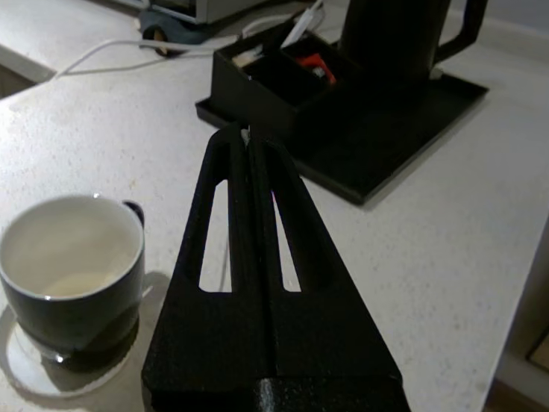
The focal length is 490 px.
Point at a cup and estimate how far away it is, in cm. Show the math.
Location: (71, 248)
Opposite edges: (70, 196), (70, 366)
Span in pixels = 366 - 196 = 170 px
Real span ≈ 11.1 cm
Depth = focal length * real span / span in pixels = 490 * 11.1 / 170 = 32.0 cm
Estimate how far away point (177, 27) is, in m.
0.77
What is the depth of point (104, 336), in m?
0.30
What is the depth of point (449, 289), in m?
0.41
